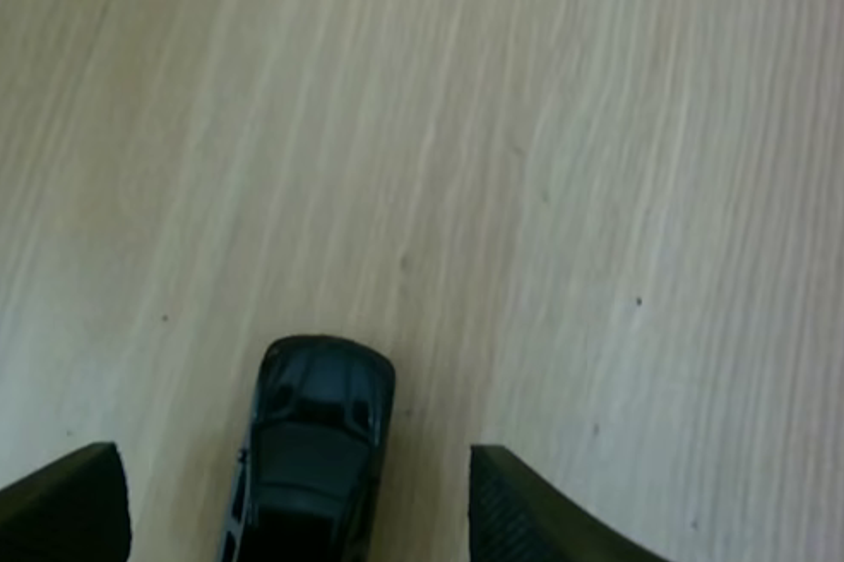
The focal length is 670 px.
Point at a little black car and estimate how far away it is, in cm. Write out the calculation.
Location: (305, 535)
Opposite edges: (228, 507), (370, 531)
Span in pixels = √((370 − 228)² + (531 − 507)²) = 144 px
Actual span ≈ 2.6 cm
Depth = focal length × actual span ÷ span in pixels = 670 × 2.6 ÷ 144 = 12.1 cm
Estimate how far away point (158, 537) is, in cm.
13.8
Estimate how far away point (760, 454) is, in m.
0.143
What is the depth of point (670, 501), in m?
0.141
